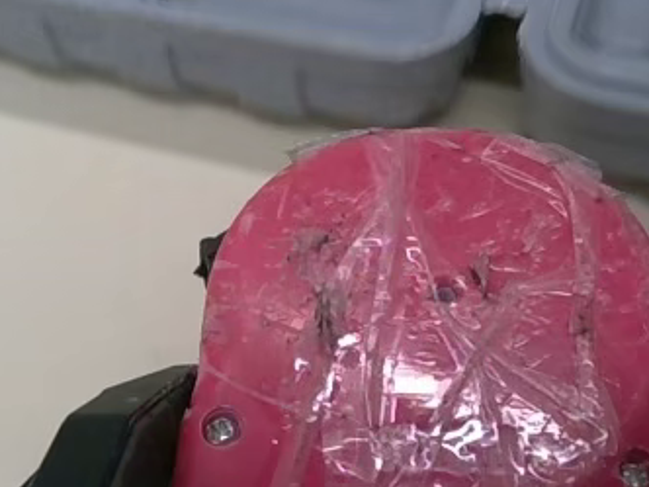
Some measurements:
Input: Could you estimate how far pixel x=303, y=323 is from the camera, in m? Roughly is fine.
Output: 0.09 m.
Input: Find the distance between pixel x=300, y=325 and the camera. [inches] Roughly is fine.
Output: 3 in.
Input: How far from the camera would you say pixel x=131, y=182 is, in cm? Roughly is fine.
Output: 14 cm.
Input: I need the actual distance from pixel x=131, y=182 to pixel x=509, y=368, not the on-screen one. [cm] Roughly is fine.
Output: 8 cm.
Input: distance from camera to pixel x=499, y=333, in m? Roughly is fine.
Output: 0.08 m.
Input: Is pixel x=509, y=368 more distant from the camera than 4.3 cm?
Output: Yes.
